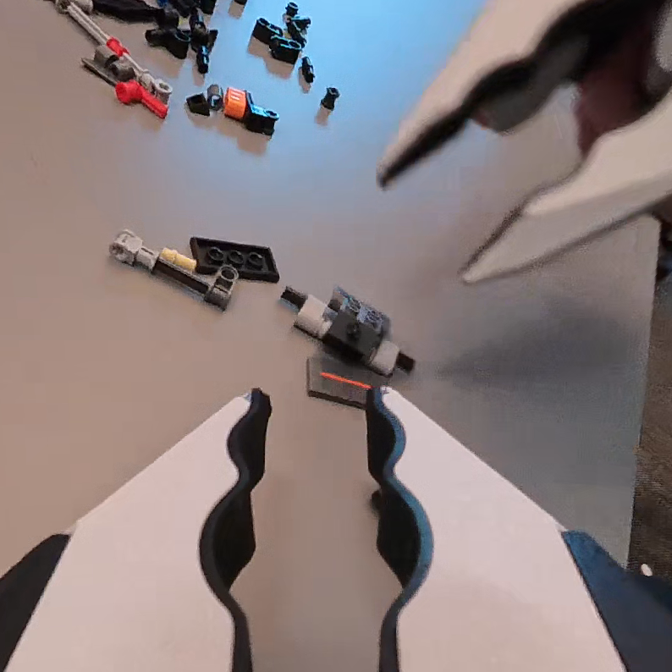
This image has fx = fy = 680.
> I'd like the distance from the camera to the point at [209, 519]. Tell me briefly.
Roughly 9.3 cm.
> I'd like the distance from the camera to the point at [179, 397]. Tell me briefly.
Roughly 21.2 cm.
> I'd like the distance from the camera to the point at [669, 443]. Tell me briefly.
Roughly 170.9 cm.
